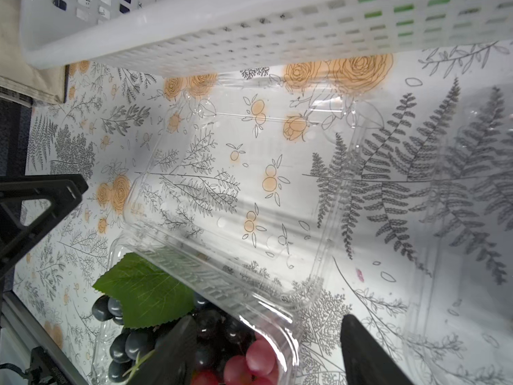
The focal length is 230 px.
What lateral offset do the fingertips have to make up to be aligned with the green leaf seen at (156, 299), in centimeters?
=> 8.0 centimeters to the left
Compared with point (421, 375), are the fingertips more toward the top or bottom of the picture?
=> top
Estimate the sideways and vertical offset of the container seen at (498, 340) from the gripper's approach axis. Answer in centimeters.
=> 11.6 centimeters to the right; 2.2 centimeters down
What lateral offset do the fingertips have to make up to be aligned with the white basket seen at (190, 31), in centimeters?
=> 2.8 centimeters to the left
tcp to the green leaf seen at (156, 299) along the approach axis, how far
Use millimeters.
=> 56 millimeters
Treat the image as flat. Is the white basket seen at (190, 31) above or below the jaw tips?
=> above
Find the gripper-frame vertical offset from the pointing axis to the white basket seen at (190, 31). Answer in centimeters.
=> 10.1 centimeters up
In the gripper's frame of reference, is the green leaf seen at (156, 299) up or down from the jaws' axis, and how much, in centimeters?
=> 4.9 centimeters down
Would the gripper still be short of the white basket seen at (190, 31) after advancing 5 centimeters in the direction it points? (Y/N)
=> N
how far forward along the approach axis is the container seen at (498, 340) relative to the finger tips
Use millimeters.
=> 11 millimeters
